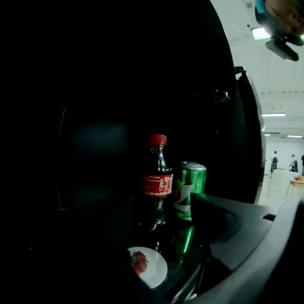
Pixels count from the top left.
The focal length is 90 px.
Of pixel column 209, row 199 and pixel column 184, row 186, the more remote from the camera is pixel column 184, row 186.
From the viewpoint of this photo, pixel column 164, row 167 is 5.1in away.
The green can at column 190, row 189 lies at a distance from pixel column 189, row 195 of about 0.4in.
In the real scene, pixel column 175, row 183 and pixel column 164, row 167 are separated by 2.2in, point to point.
The green can at column 190, row 189 lies at roughly 5.7in from the camera.
A string stretched from pixel column 183, row 198 to pixel column 185, row 186 would measure 0.9in.
